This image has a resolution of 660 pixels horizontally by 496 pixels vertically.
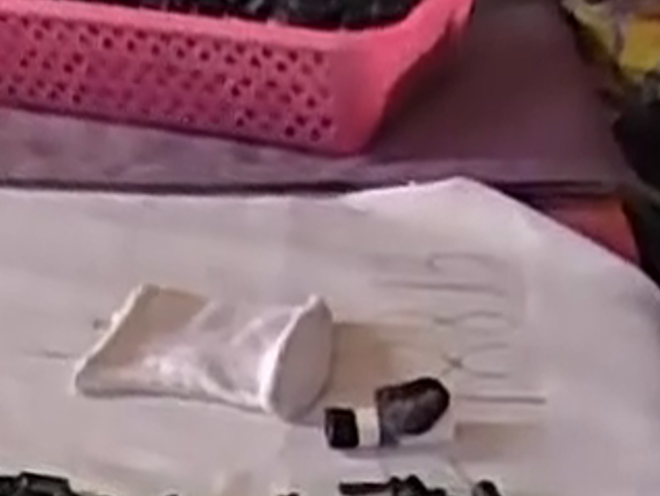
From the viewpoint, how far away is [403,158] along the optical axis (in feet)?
2.374

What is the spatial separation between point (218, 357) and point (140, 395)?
0.117 feet

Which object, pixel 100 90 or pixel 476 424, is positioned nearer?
pixel 476 424

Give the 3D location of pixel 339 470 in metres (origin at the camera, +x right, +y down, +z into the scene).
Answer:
(0.003, 0.079, 0.565)

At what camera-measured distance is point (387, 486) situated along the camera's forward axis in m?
0.551

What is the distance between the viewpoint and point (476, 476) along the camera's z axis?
558 millimetres

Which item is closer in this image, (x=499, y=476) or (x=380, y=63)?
(x=499, y=476)

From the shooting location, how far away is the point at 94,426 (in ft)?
1.946

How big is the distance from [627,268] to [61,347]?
0.750ft

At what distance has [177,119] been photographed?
2.552 ft

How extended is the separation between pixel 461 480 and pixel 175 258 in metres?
0.189

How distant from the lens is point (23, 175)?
0.760 metres

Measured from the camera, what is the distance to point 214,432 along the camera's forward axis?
58.7cm

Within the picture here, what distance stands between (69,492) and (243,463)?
6.4cm

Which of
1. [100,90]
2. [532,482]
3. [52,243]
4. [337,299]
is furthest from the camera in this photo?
[100,90]

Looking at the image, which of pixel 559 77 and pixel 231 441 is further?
pixel 559 77

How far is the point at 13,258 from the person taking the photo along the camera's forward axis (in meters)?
0.695

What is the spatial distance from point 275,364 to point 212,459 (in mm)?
52

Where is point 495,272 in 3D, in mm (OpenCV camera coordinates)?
(67, 10, 658)

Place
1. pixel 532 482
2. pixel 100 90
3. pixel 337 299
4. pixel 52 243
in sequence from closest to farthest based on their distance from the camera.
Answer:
1. pixel 532 482
2. pixel 337 299
3. pixel 52 243
4. pixel 100 90

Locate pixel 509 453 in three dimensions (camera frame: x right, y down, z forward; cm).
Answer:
(6.3, 7.2, 56.7)

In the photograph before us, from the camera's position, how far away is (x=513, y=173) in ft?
2.301

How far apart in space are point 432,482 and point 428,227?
0.157 meters
